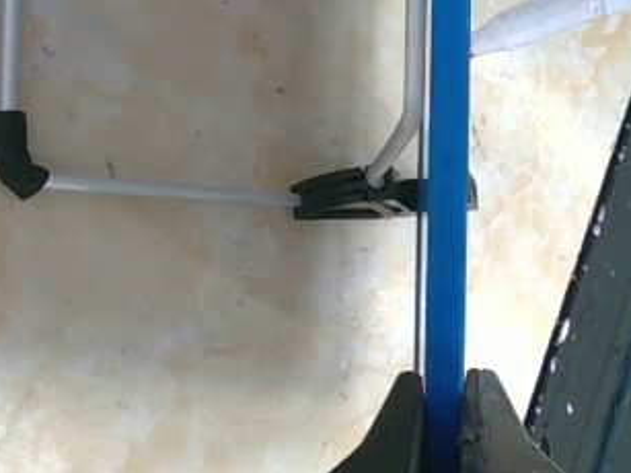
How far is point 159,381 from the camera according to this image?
0.995 feet

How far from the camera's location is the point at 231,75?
0.321 meters

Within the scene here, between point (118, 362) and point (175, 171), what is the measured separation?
0.065 metres

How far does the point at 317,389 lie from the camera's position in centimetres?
34.1

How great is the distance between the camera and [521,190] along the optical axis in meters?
0.416

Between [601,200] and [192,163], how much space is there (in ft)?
0.792

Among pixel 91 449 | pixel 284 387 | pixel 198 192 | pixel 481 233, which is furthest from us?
pixel 481 233

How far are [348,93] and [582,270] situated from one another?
6.73 inches

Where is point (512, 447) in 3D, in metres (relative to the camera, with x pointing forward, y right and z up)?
(0.104, 0.024, -0.025)

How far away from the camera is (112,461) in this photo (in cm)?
29.3

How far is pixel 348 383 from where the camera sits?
351 millimetres

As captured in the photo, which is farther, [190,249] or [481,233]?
[481,233]

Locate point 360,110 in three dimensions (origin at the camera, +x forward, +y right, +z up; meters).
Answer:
(0.356, 0.019, 0.050)

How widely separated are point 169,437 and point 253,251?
70 millimetres

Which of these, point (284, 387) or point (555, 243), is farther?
point (555, 243)

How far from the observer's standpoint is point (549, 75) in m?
0.431

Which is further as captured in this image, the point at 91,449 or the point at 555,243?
the point at 555,243

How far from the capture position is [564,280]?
43.5 cm

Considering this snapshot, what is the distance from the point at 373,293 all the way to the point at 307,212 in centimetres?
4.8

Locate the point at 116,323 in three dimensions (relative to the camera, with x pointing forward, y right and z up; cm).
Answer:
(29.5, -6.2, -2.8)

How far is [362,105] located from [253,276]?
3.30 inches

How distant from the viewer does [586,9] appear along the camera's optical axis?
17.2 cm

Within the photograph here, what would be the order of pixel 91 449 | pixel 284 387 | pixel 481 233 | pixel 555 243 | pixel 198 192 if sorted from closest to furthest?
pixel 91 449 < pixel 198 192 < pixel 284 387 < pixel 481 233 < pixel 555 243
